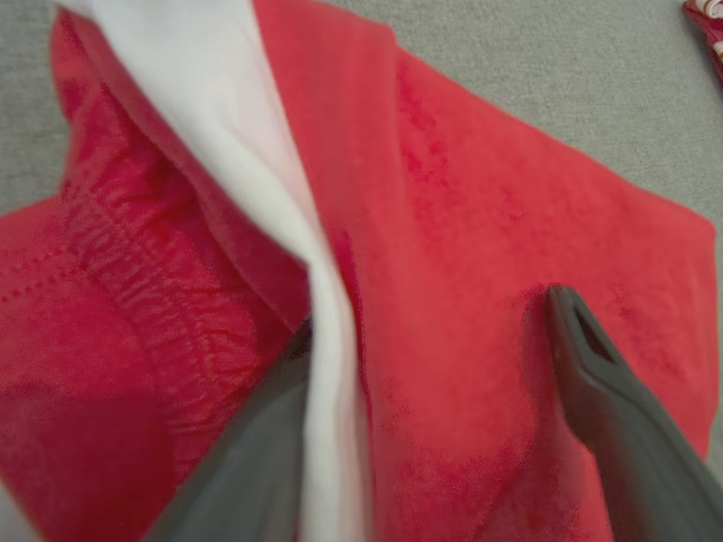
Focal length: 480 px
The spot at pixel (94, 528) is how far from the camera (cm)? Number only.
10.0
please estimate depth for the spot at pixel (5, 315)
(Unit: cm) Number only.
10.3
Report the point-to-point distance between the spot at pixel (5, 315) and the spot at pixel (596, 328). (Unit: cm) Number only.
11.4
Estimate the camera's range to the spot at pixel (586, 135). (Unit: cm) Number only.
20.0
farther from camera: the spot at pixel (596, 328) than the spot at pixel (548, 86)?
No.
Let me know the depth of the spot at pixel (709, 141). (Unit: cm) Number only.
25.7
